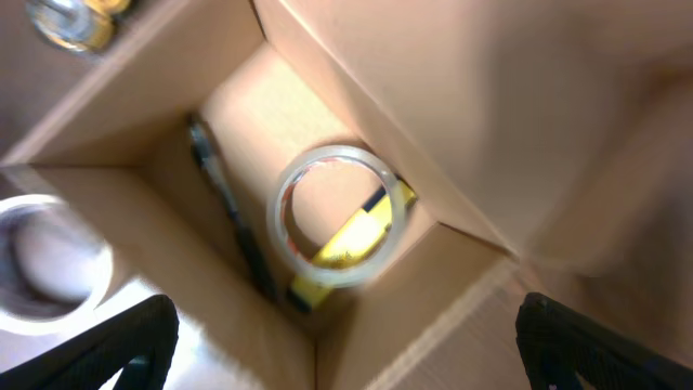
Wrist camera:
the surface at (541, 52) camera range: 15.9 centimeters
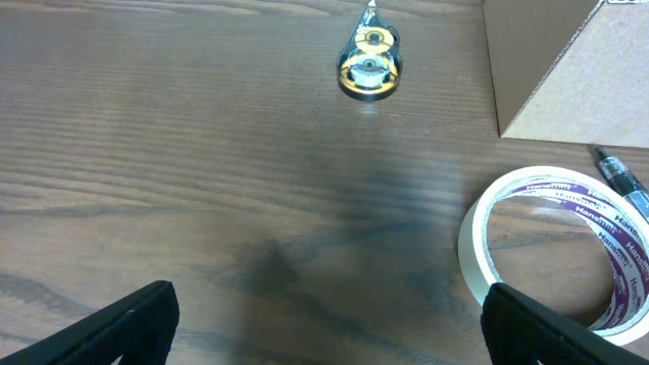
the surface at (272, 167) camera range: 21.5 centimeters
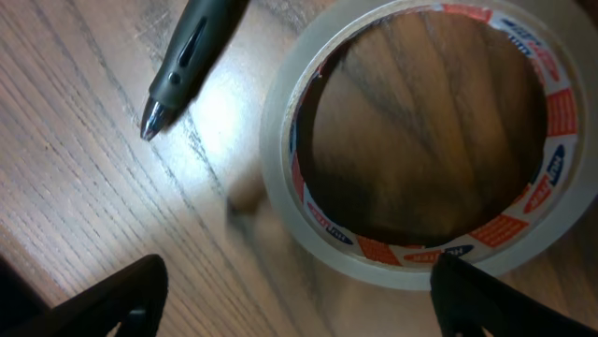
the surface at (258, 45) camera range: 9.2 centimeters
